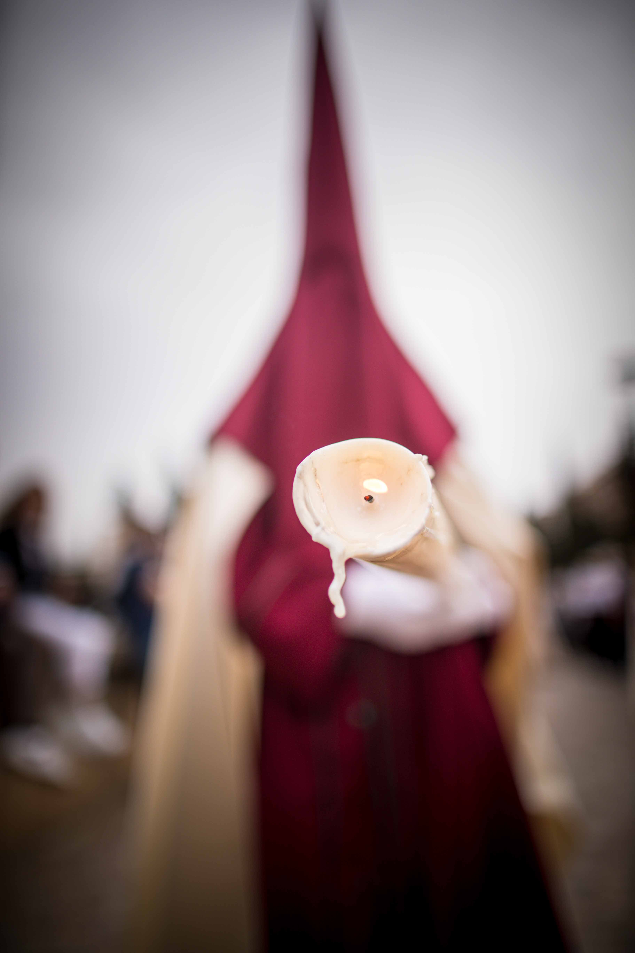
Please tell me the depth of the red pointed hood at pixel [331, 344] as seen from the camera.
88.0 centimetres.
